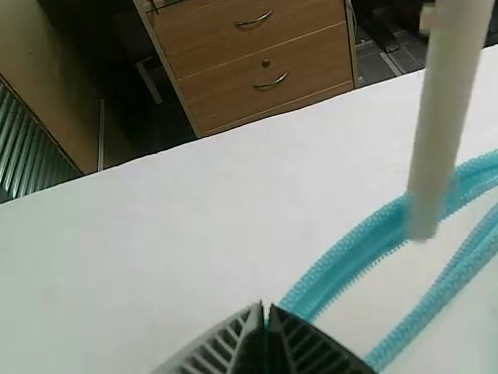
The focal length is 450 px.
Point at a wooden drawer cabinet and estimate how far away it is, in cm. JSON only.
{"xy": [256, 57], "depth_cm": 159.7}
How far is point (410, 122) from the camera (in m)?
0.574
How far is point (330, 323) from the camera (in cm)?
41.8
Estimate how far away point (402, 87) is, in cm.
62.2
